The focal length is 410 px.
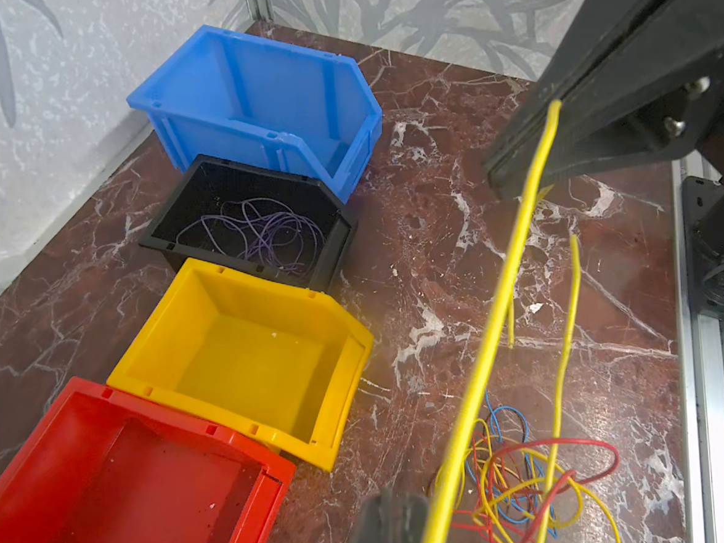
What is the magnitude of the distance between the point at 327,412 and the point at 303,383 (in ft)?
0.211

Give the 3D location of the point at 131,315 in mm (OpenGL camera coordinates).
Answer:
(-242, -44, -461)

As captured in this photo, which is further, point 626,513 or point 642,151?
point 626,513

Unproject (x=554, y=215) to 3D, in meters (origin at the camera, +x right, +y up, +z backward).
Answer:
(0.246, 0.066, -0.509)

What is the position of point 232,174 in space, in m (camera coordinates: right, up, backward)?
(-0.139, 0.099, -0.470)

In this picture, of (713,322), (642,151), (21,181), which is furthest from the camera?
(21,181)

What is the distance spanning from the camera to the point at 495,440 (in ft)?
1.211

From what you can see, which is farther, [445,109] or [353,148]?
[445,109]

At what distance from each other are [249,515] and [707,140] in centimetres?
34.6

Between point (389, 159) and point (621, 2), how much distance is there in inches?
18.23

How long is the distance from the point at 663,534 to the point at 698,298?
0.238 metres

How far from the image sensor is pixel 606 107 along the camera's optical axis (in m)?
0.119

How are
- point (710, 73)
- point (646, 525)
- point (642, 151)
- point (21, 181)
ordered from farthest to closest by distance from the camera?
point (21, 181) > point (646, 525) > point (642, 151) > point (710, 73)

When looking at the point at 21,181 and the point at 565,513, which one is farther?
the point at 21,181

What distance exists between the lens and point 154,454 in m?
0.380

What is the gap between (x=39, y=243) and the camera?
533 millimetres

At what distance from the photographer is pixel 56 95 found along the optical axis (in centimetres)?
53.4

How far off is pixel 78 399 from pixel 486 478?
339mm

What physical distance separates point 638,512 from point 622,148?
332 millimetres

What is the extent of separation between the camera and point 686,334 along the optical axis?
16.27 inches

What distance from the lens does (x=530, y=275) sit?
1.519 feet

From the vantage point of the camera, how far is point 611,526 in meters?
0.327

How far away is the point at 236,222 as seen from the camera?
52.0cm
